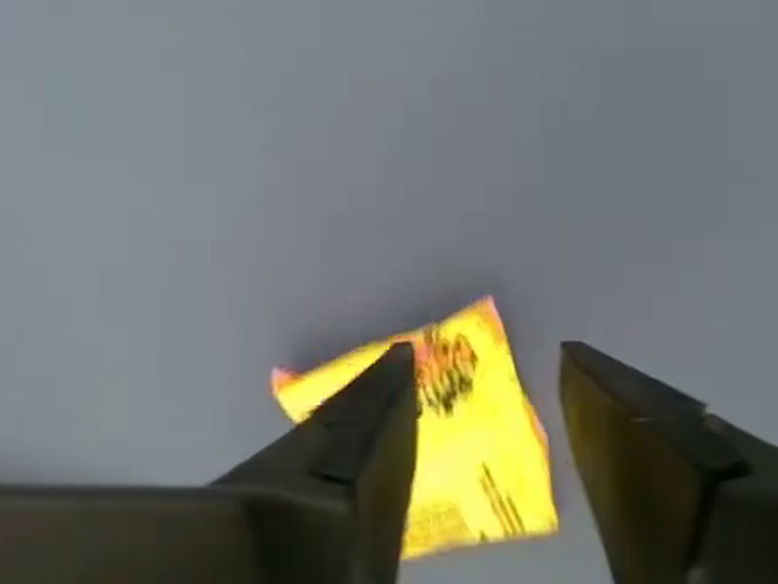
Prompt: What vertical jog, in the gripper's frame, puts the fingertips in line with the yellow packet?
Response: Approximately 5 cm down.

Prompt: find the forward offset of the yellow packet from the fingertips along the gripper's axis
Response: 3 cm more.

